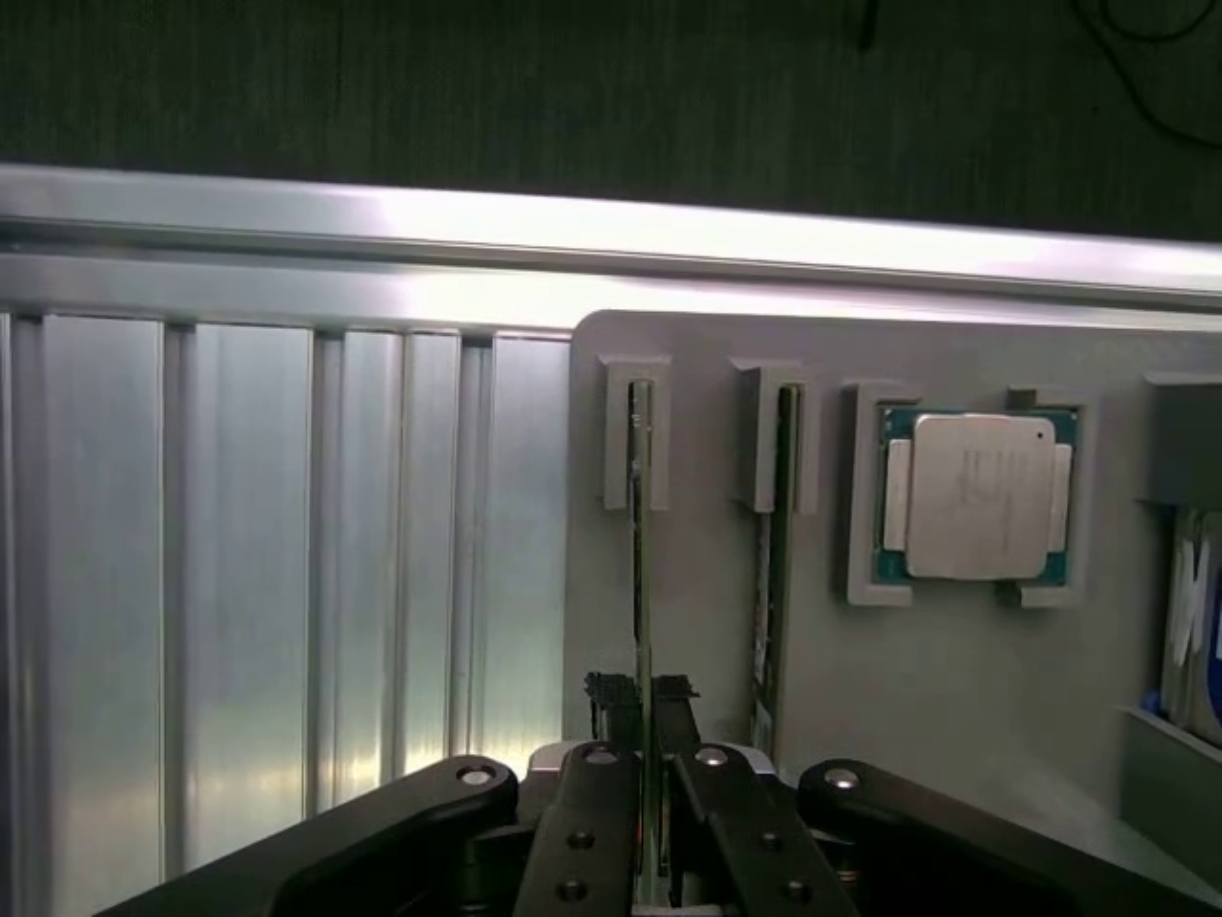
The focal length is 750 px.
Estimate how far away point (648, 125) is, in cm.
101.9
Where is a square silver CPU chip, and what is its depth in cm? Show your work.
Location: (982, 478)
Opposite edges: (977, 580), (984, 414)
Span in the image = √((984 − 977)² + (580 − 414)²) = 166 px
Real span ≈ 4.2 cm
Distance = focal length × real span ÷ span in the image = 750 × 4.2 ÷ 166 = 19.0 cm
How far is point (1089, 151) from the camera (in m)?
1.06
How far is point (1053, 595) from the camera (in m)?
0.20
